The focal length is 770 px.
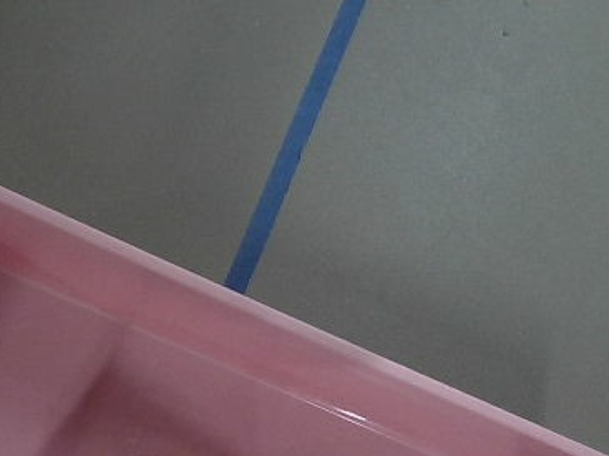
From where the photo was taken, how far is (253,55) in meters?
0.353

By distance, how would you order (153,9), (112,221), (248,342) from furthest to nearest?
(153,9)
(112,221)
(248,342)

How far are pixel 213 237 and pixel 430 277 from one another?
10.1cm

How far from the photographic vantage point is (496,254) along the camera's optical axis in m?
0.363

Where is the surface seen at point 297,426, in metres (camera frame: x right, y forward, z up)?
(-0.003, 0.318, -0.084)

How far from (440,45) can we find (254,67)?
3.62 inches

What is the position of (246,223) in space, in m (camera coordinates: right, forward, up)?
(-0.025, 0.336, 0.002)

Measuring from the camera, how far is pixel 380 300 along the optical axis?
344mm

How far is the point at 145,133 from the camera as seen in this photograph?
33.3cm

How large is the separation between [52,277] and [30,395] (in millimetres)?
50

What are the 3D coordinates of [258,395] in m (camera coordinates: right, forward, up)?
(-0.019, 0.317, -0.070)

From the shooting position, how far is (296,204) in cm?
34.3

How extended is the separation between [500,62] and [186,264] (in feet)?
0.600

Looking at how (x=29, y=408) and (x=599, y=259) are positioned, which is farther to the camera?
(x=599, y=259)

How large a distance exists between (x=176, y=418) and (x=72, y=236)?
118 mm

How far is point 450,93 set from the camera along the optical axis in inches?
14.76

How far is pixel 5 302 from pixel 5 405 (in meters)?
0.041

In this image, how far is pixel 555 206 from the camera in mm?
376

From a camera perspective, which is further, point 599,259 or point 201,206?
point 599,259

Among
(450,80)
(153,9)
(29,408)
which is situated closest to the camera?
(29,408)

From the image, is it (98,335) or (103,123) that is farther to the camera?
(103,123)

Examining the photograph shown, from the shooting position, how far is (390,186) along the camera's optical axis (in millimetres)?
357

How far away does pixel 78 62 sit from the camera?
0.332m
